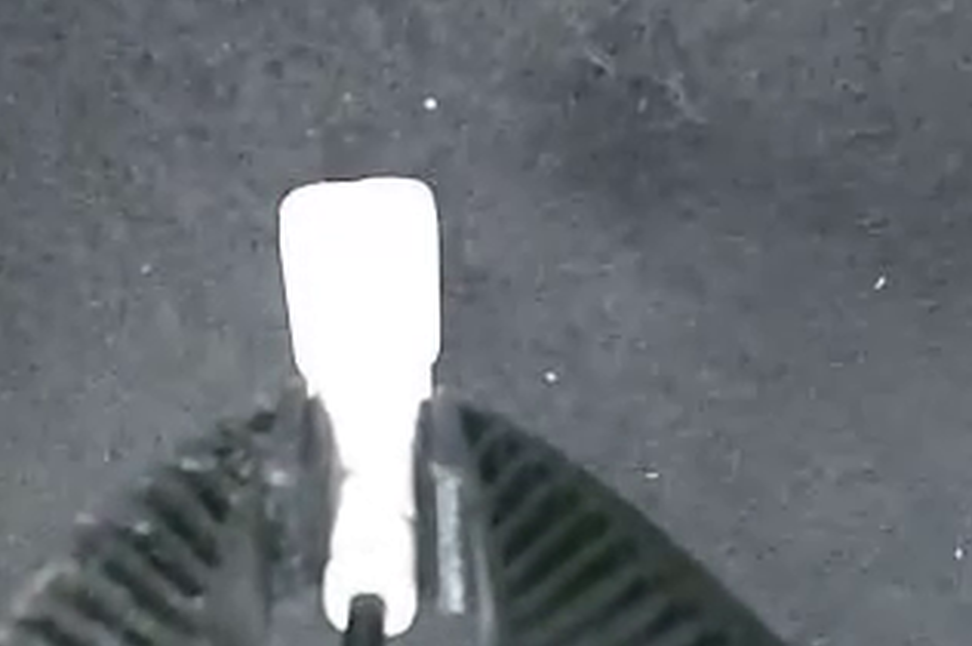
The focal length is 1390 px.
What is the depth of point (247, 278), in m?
0.182
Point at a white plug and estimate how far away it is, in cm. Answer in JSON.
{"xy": [361, 241], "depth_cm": 12.9}
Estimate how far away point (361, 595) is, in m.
0.128
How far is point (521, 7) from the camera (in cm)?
16.3
